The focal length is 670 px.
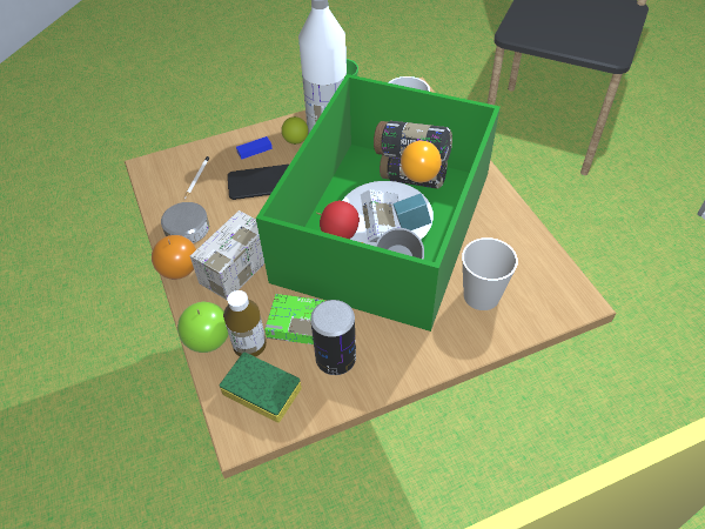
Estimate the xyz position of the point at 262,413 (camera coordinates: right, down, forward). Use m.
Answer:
(-0.137, 0.227, 1.021)

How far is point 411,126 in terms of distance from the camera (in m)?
1.225

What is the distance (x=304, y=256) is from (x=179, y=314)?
25.0 centimetres

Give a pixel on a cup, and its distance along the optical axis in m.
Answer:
(487,265), 1.149 m

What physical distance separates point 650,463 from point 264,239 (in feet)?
2.158

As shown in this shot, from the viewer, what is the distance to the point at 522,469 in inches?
68.77

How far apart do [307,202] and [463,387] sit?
2.946 feet

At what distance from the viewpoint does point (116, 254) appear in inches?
88.30

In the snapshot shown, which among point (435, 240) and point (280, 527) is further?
point (280, 527)

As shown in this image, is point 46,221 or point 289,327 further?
point 46,221

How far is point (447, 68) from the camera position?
285.3 centimetres

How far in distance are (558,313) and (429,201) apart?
333 millimetres

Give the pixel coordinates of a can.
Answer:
[334,336]

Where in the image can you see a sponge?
[261, 387]

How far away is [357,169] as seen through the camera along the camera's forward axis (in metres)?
1.365

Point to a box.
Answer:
(229, 255)

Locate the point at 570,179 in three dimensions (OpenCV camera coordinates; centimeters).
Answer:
(78.9, -30.8, 241.9)

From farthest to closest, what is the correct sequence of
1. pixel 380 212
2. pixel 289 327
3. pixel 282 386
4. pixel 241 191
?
pixel 241 191, pixel 380 212, pixel 289 327, pixel 282 386

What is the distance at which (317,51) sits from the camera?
1237mm

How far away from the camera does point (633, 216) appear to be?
7.537ft

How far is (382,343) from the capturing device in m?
1.106
